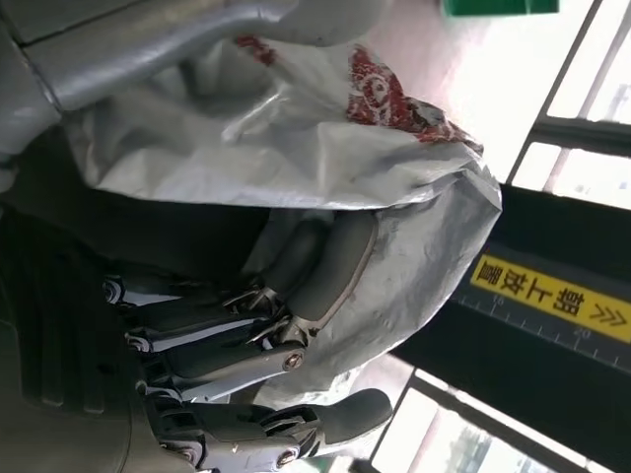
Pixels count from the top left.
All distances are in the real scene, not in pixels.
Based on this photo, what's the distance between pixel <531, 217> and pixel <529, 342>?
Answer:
~9.0 cm
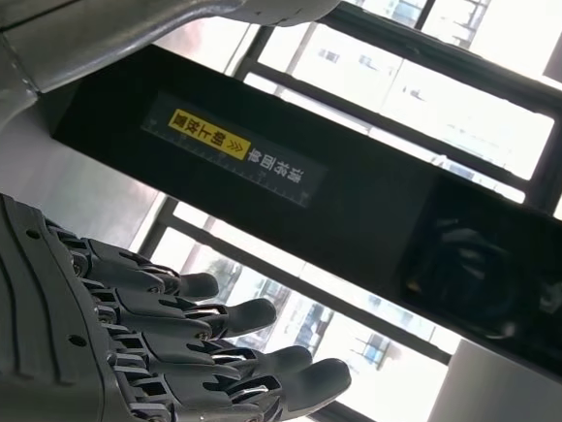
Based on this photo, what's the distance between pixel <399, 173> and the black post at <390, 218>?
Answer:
~5.1 cm
